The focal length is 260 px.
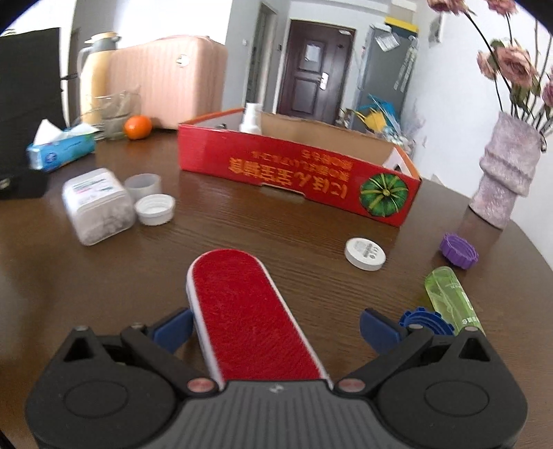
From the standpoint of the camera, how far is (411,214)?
344mm

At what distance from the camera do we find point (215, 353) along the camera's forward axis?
0.338ft

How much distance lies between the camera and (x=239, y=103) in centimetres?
298.7

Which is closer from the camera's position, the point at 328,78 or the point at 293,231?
the point at 293,231

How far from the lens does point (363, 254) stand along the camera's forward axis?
0.231 m

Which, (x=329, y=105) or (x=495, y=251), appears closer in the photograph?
(x=495, y=251)

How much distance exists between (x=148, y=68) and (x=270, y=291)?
1.935 feet

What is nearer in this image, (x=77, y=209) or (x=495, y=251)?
(x=77, y=209)

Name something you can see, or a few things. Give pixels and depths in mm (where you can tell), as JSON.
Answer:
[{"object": "white cap", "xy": [365, 254], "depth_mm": 231}, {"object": "red cardboard box", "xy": [297, 169], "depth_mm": 298}, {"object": "clear cotton-swab container", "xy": [98, 206]}, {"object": "tape roll", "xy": [143, 185]}, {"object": "white spray bottle", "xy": [251, 119], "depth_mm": 360}, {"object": "white lid", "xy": [155, 209], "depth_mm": 228}]

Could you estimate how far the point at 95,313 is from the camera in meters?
0.145

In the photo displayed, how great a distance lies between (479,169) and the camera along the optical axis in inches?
30.41

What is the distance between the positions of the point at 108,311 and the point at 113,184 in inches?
5.07

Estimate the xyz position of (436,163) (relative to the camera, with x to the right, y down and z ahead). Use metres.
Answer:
(0.931, -0.502, 1.241)

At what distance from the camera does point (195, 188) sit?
30.5cm

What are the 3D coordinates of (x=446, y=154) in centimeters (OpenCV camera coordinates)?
(92.5, -52.0, 112.2)

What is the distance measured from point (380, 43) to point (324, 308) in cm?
306.1

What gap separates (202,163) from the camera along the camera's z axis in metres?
0.330

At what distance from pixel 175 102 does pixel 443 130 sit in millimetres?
1459
